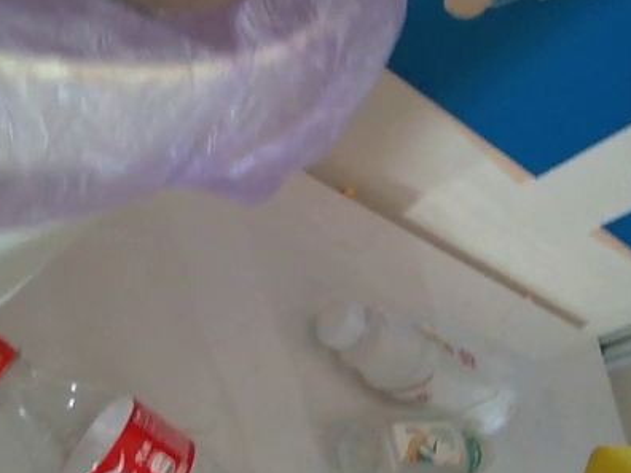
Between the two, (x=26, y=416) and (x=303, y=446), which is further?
(x=303, y=446)

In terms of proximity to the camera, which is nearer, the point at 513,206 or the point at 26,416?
the point at 26,416

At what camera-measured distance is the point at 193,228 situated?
0.493 m

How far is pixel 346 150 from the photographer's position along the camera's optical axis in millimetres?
637

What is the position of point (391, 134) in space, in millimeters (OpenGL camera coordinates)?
(72, 99, -620)

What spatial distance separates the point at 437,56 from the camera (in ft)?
1.794

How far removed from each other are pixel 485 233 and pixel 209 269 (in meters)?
0.390

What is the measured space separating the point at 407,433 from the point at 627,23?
1.211 ft

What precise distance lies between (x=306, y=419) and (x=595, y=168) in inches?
15.87

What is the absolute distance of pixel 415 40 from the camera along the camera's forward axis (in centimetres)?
53.5

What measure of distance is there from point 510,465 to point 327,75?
606 millimetres

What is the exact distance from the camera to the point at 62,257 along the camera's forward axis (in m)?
0.401

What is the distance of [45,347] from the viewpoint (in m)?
0.365

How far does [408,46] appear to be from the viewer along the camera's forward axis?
0.539 m

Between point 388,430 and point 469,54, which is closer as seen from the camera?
point 388,430

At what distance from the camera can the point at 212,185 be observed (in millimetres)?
127

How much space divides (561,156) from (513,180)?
5.2 cm

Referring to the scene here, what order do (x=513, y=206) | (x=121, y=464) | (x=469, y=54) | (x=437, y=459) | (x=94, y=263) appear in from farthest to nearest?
1. (x=513, y=206)
2. (x=469, y=54)
3. (x=437, y=459)
4. (x=94, y=263)
5. (x=121, y=464)

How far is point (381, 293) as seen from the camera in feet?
2.040

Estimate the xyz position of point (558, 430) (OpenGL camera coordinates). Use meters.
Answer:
(0.274, -0.221, -0.732)

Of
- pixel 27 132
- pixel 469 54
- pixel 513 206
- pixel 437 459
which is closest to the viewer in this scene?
pixel 27 132

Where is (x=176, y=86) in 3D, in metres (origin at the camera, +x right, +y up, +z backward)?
(-0.022, 0.023, -0.096)

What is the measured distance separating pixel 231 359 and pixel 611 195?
18.44 inches
